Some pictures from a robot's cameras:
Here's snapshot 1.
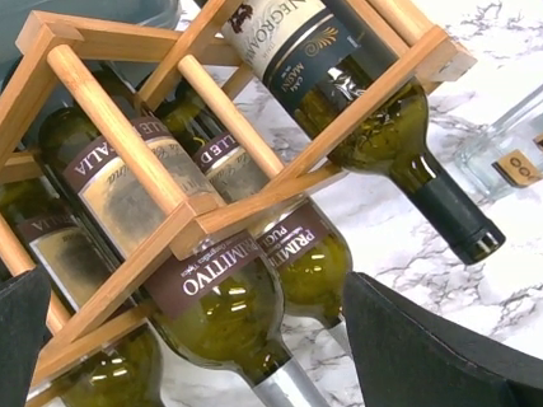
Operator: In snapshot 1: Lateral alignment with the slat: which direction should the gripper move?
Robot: left
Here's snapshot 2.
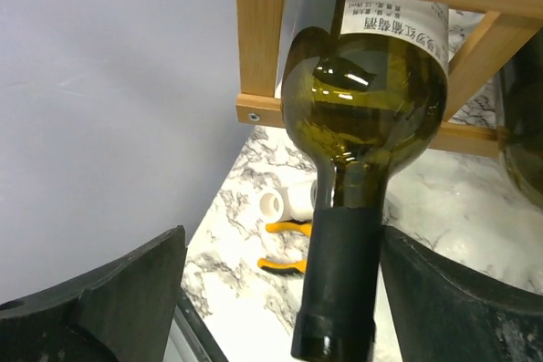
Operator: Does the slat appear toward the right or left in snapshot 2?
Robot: right
